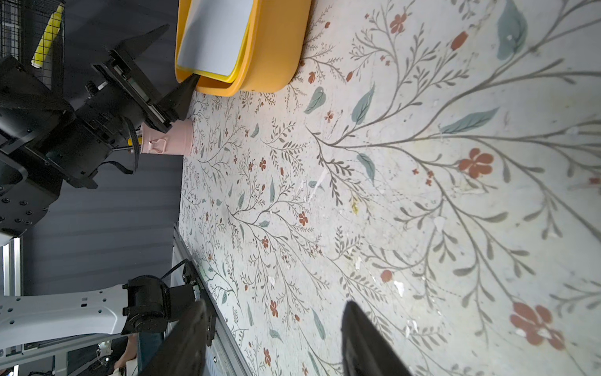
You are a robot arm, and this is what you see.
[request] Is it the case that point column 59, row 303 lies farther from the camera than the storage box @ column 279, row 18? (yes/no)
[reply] yes
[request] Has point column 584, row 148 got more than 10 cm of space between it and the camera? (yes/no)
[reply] yes
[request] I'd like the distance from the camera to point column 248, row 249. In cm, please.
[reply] 38.6 cm
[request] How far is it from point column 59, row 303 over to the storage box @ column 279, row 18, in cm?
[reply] 52.5 cm
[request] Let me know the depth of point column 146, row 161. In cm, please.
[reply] 70.2 cm
